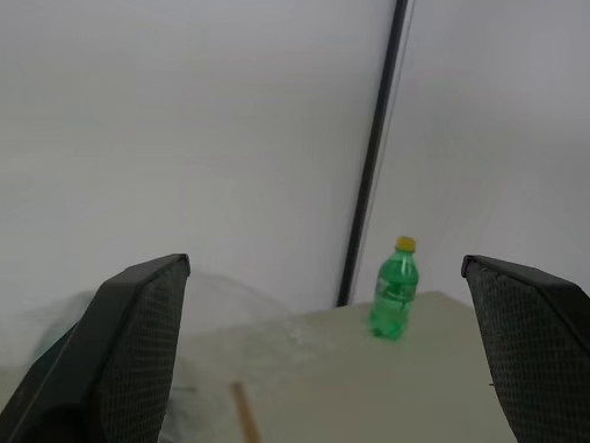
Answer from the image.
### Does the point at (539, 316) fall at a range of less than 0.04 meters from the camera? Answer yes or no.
no

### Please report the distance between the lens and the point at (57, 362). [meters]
Depth: 0.06 meters.

